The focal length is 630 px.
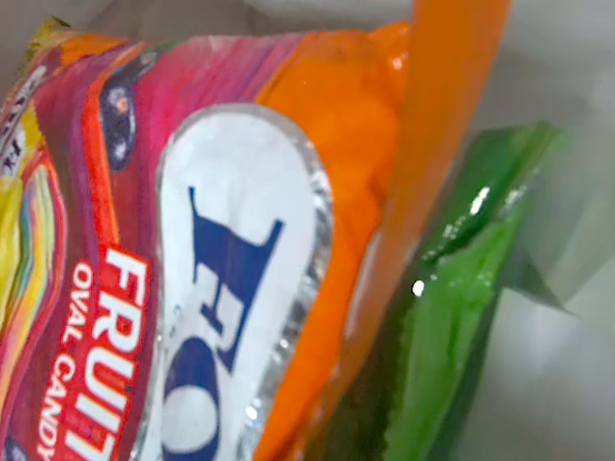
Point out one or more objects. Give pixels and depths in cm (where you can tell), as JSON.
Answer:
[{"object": "orange candy bag", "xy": [316, 175], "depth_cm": 9.4}, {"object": "green packet", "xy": [443, 314]}]

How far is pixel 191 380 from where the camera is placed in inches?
3.74

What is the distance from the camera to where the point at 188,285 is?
10.0 cm

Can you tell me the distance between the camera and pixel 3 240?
13.0 cm

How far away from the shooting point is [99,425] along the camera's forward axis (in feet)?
0.349

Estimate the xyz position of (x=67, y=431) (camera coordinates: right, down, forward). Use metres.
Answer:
(-0.044, 0.034, 0.111)

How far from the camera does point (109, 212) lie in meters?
0.114

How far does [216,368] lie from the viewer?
3.69 inches

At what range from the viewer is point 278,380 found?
3.56 inches

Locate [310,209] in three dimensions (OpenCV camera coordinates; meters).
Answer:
(-0.001, -0.003, 0.094)

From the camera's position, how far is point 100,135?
11.8 centimetres
